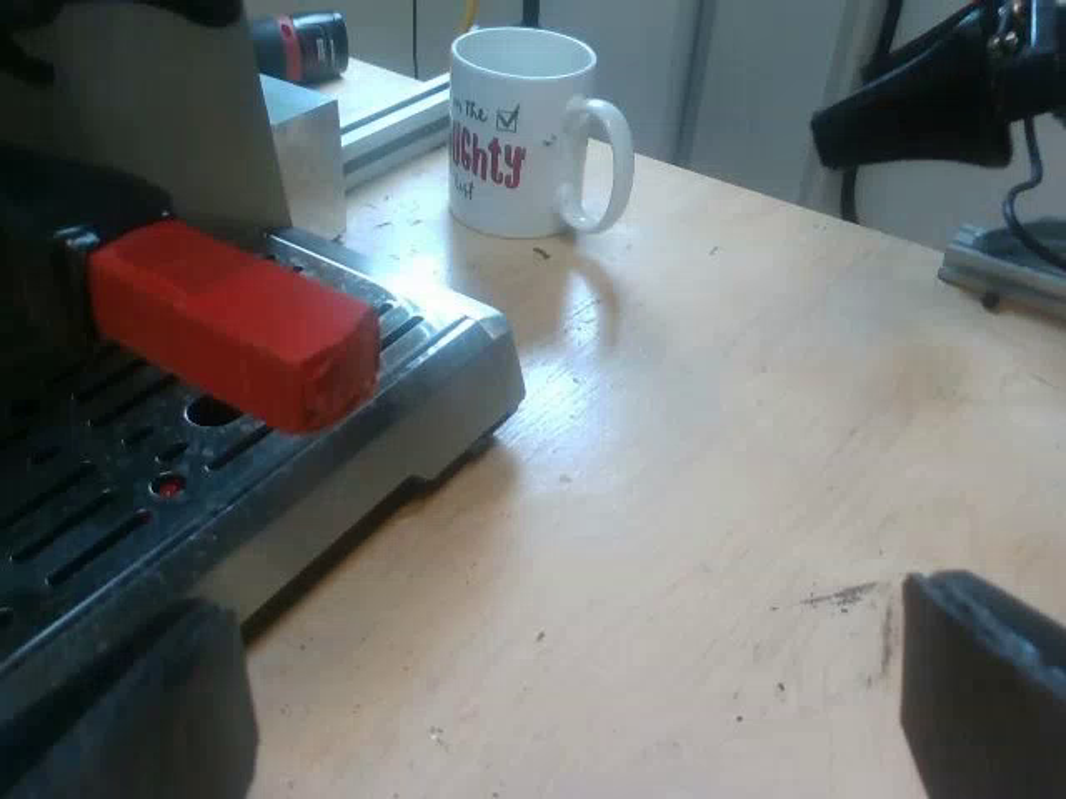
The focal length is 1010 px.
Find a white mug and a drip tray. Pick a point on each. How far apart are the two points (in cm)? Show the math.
White mug: at (523, 112), depth ≈ 53.6 cm
Drip tray: at (145, 498), depth ≈ 31.9 cm
Gap across the image ≈ 22.0 cm
Depth gap = 53.6 − 31.9 = 21.7 cm
Distance = √(gap across the image² + depth gap²) = √(22.0² + 21.7²) = 30.9 cm
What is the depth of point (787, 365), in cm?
50.8
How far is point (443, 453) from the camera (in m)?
0.404
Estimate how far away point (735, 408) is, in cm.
47.6
